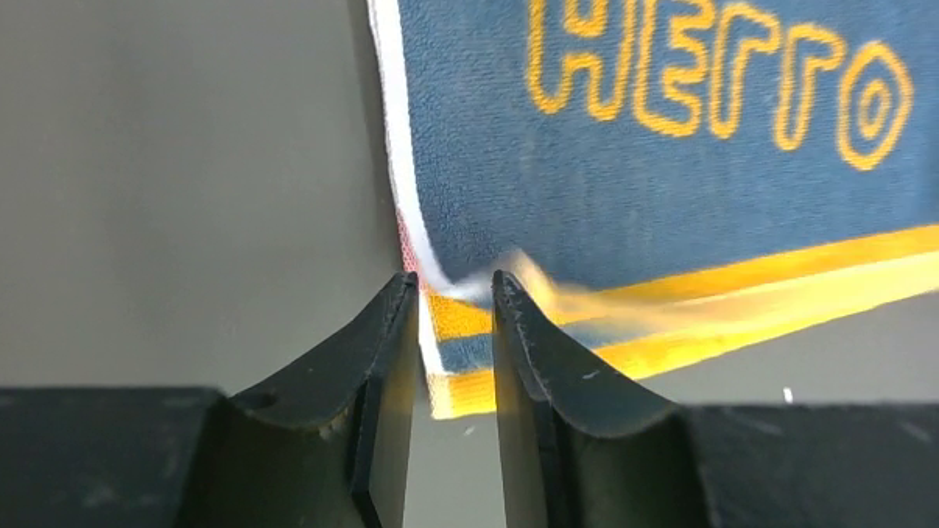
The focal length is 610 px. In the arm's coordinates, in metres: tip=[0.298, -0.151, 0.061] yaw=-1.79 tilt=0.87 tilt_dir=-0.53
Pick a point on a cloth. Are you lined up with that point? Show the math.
Cloth: pixel (656, 44)
Where the gripper would land, going straight down: (410, 265)
Error right in the image ≈ 0.087 m
Error up in the image ≈ 0.073 m
Image right, in the arm's axes = (cos(yaw), sin(yaw)) = (cos(-1.79), sin(-1.79)) = (-0.217, -0.976)
Image up, in the arm's axes = (-sin(yaw), cos(yaw)) = (0.976, -0.217)
Move = error right * image right + error up * image up = 0.087 * (-0.217, -0.976) + 0.073 * (0.976, -0.217) = (0.052, -0.101) m
Goal = tip + move = (0.298, -0.151) + (0.052, -0.101) = (0.350, -0.252) m
Length of the move = sqrt(0.052^2 + (-0.101)^2) = 0.114 m
Lined up (within 0.02 m)? 0.114 >= 0.02, so no
